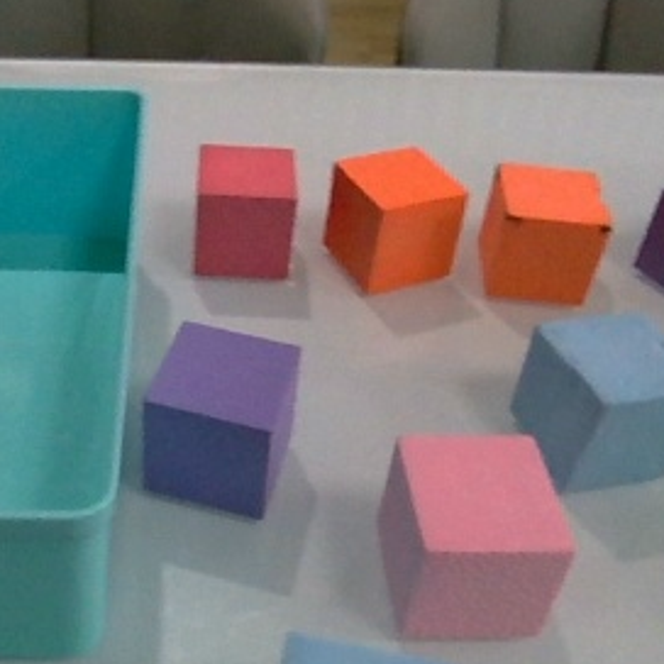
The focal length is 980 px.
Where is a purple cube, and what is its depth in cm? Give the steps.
Position in the image: (225, 384)
Endpoints: (198, 502), (237, 333)
Apparent span = √((237 − 198)² + (502 − 333)²) = 173 px
Real span ≈ 8.0 cm
Depth = focal length × real span / apparent span = 980 × 8.0 / 173 = 45.3 cm
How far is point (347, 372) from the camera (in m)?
0.54
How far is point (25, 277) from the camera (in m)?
0.59
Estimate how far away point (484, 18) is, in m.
0.98
